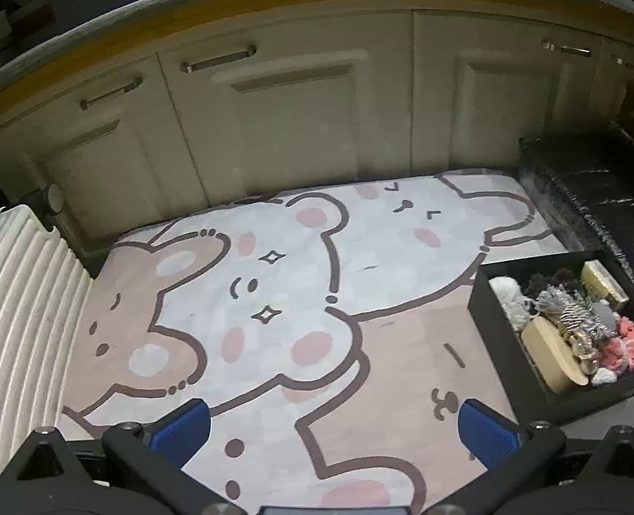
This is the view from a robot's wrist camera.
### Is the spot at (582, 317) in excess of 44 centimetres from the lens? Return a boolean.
false

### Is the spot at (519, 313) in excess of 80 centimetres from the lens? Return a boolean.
false

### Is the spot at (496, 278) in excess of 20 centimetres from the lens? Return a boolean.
true

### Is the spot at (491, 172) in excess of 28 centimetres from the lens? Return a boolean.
true

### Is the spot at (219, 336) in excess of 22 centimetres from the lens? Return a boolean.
true

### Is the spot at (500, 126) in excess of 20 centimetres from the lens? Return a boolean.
true

